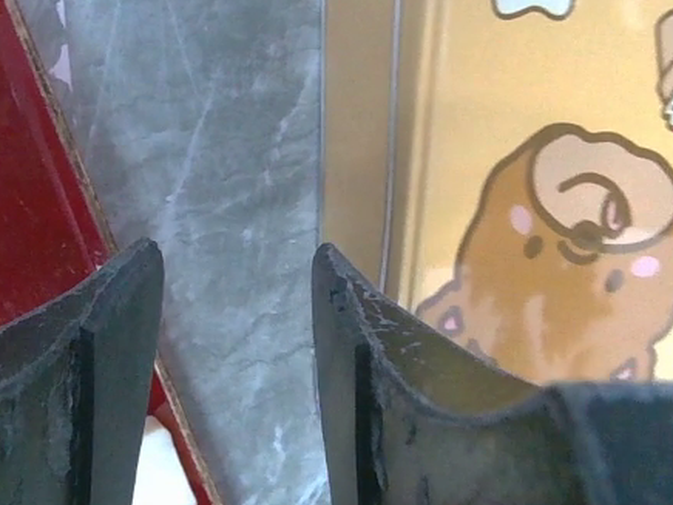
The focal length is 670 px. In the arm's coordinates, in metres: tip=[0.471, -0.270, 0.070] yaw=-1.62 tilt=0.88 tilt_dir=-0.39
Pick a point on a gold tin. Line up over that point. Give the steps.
Gold tin: at (621, 61)
Where the gripper would land: (178, 220)
Error right in the picture ≈ 0.090 m
Error up in the picture ≈ 0.044 m
Picture right, in the arm's axes = (cos(yaw), sin(yaw)) = (cos(-1.62), sin(-1.62)) = (-0.049, -0.999)
Picture up, in the arm's axes = (-sin(yaw), cos(yaw)) = (0.999, -0.049)
Move = error right × picture right + error up × picture up = 0.090 × (-0.049, -0.999) + 0.044 × (0.999, -0.049) = (0.040, -0.092) m
New position = tip + move = (0.471, -0.270) + (0.040, -0.092) = (0.511, -0.362) m
Length of the move = √(0.040² + (-0.092)²) = 0.100 m
Lined up before moving (within 0.02 m)? 0.100 ≥ 0.02, so no
